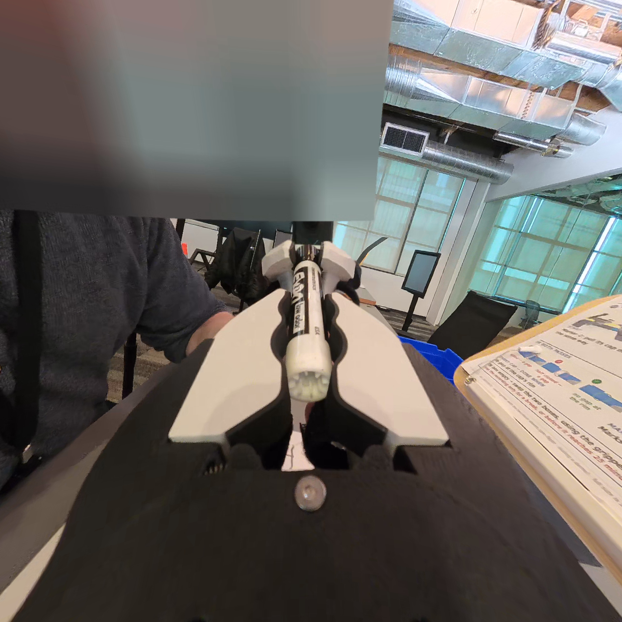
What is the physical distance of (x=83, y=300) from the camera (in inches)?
10.78

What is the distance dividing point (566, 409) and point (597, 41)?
3244 mm

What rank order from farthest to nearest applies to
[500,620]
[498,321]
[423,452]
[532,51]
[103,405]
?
1. [532,51]
2. [498,321]
3. [103,405]
4. [423,452]
5. [500,620]

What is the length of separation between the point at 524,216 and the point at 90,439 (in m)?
6.395

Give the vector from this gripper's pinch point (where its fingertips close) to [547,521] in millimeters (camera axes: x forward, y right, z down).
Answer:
(217, 327, 299)

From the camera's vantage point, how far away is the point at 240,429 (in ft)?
0.212

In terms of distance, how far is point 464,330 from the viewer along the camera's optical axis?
1.341m

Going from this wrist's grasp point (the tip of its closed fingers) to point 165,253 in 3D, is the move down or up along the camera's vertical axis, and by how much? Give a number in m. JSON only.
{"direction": "up", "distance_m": 0.075}

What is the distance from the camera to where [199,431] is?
6.4 cm

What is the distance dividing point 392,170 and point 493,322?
14.858 ft

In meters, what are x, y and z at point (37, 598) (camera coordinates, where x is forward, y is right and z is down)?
(0.040, -0.042, 0.044)

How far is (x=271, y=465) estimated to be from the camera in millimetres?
334

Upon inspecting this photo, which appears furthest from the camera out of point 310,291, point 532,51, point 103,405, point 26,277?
point 532,51

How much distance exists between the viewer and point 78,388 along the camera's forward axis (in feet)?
0.966

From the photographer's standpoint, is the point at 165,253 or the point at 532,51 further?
the point at 532,51

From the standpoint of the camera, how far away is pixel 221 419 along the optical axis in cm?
6.7

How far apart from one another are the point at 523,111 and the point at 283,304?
3.953 m

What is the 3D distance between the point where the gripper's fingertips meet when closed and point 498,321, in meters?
1.313

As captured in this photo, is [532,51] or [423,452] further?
[532,51]

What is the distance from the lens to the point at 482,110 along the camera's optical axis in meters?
2.713

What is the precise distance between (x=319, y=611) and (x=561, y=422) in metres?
0.287

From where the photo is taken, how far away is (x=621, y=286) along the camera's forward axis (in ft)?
15.656

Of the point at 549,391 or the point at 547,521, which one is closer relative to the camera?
the point at 549,391

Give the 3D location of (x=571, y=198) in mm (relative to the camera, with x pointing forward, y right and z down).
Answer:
(4290, 4279, -1851)

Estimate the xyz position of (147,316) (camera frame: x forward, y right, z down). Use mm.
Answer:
(392, -246, 8)

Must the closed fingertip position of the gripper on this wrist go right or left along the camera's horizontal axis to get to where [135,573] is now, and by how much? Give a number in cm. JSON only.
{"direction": "left", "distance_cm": 2.6}
